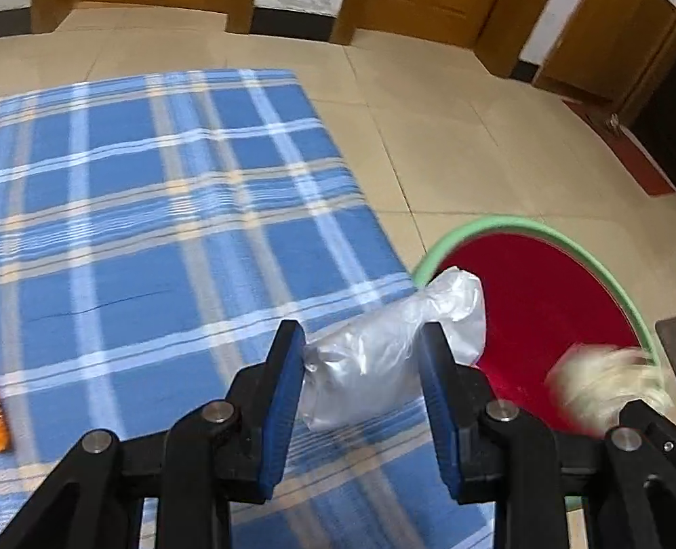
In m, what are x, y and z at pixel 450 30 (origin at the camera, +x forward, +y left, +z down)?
(1.870, -0.585, -1.276)

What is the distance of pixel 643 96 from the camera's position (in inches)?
76.05

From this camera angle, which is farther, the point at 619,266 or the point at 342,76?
the point at 342,76

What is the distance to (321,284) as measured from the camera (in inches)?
9.33

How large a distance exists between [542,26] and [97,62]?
2.030m

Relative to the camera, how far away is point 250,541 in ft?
0.497

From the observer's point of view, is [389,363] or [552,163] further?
[552,163]

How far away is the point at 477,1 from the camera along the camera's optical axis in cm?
174.0

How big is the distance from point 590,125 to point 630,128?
1.866 feet

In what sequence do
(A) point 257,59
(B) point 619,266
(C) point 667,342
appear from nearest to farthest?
(C) point 667,342
(B) point 619,266
(A) point 257,59

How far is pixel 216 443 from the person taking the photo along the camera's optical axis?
7.4cm

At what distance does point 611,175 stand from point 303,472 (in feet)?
6.623

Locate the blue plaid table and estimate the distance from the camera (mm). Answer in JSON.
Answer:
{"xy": [133, 184], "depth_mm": 242}

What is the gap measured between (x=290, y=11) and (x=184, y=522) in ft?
5.848

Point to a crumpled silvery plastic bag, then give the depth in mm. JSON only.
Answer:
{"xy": [394, 350], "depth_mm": 124}

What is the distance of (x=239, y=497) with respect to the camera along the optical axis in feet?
0.231

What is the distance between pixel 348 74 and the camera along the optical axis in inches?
58.19

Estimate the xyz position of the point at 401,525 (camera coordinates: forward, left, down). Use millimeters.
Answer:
(169, -27, 119)

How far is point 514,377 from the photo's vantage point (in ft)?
1.550
